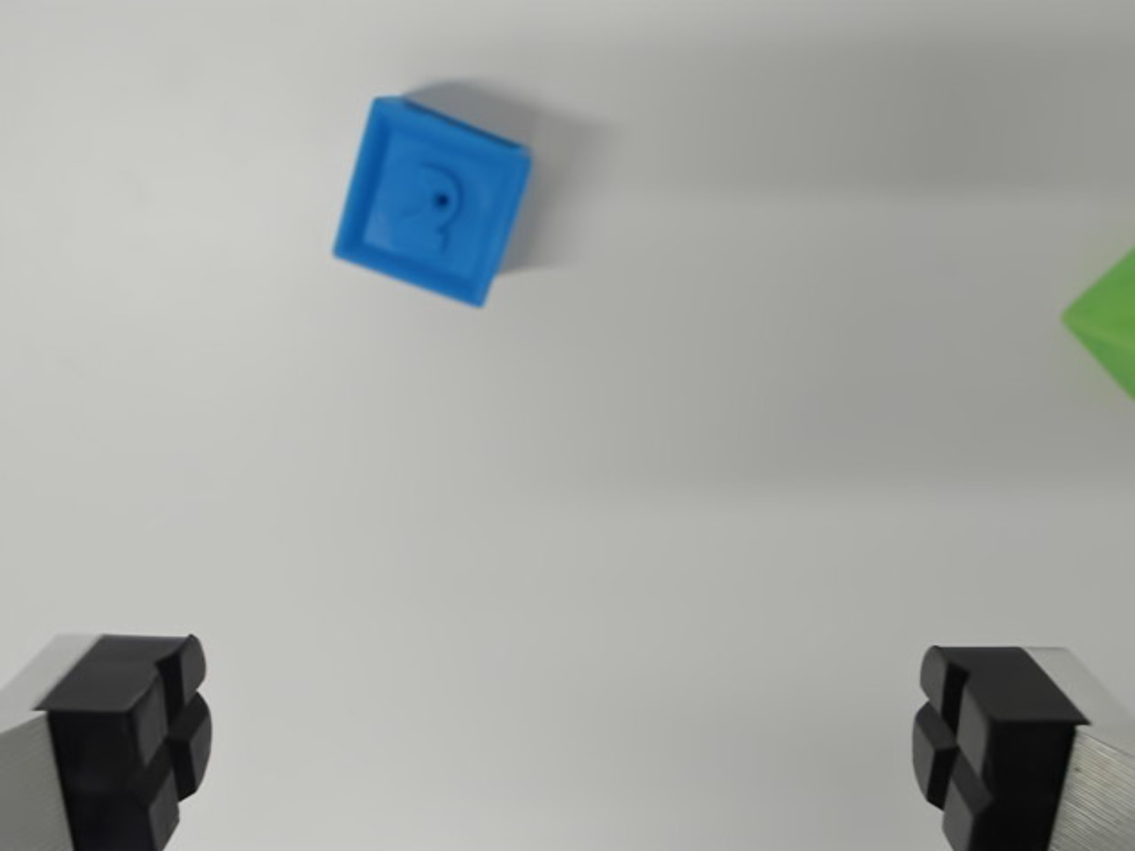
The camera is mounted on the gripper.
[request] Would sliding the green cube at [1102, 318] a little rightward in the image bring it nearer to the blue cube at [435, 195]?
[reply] no
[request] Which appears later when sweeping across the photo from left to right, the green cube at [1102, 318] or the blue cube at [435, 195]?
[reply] the green cube
